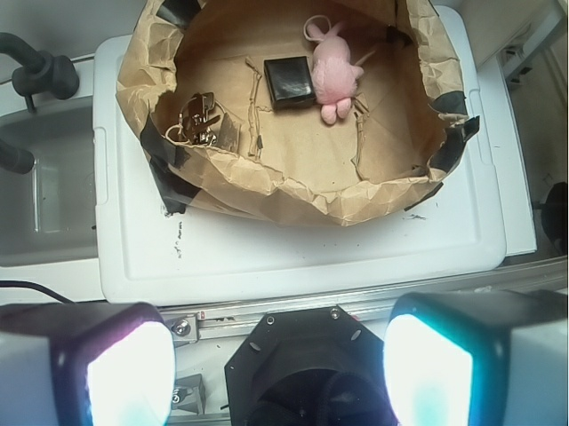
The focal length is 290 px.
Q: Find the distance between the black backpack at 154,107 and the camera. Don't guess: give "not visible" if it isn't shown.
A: not visible
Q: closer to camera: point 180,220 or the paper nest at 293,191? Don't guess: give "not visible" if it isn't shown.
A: the paper nest at 293,191
